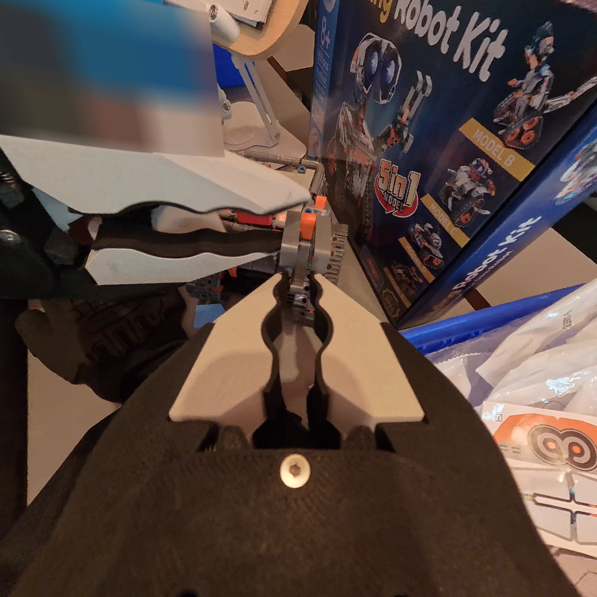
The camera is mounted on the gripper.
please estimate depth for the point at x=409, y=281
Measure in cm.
22.1 cm
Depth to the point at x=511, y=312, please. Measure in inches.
6.8 in
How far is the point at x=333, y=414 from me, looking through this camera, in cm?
7.2 cm
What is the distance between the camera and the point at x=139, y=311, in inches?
10.3 in
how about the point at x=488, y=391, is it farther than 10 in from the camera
no
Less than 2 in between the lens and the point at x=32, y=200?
no
